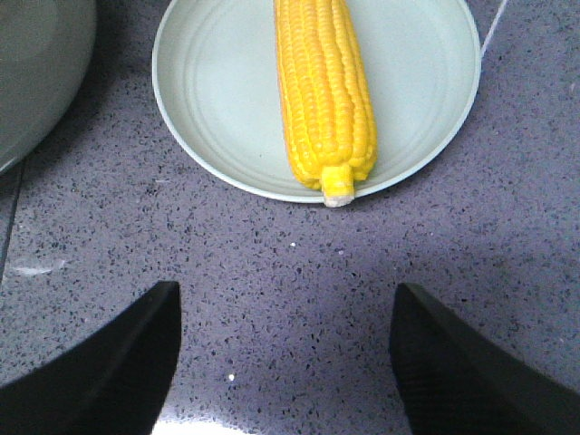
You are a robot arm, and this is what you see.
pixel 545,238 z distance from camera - 0.249 metres
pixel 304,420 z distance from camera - 0.223 metres
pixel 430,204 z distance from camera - 0.259 metres
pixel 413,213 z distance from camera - 0.258 metres
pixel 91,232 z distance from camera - 0.263 metres
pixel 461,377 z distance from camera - 0.080 metres
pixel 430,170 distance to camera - 0.266 metres
